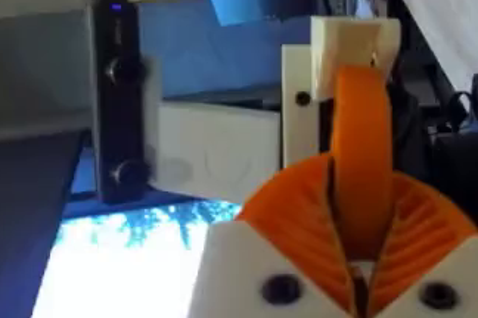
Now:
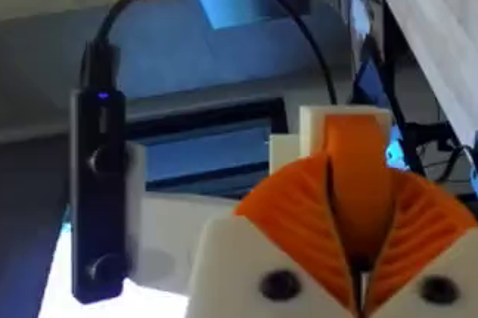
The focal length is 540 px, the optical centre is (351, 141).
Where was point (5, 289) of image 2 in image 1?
[1, 284]
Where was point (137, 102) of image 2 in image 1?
hidden
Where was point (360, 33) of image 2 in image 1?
hidden
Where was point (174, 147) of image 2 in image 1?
hidden
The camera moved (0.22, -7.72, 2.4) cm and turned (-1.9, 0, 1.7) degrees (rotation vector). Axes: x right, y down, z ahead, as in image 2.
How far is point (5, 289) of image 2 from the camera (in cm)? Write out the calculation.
Same point in image 1: (1, 284)
Lens distortion: small
With the camera's turn undone = (1, 284) rotated by (1.9, 0, -1.7) degrees = (8, 275)
Disparity in y = 275 - 289 = -14 px
Pixels from centre = 275 - 141 = 134 px
Depth = (focal length · move down - pixels from centre · move ahead) / disparity = (540 · (-7.72) - 134 · 2.4) / (-14) = (-4168.8 - 321.6) / (-14) = -4490.4 / (-14) = 320.7 cm
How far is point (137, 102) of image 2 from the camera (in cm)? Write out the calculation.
Same point in image 1: hidden, so can't triangulate
Estimated depth ≈ 370.7 cm
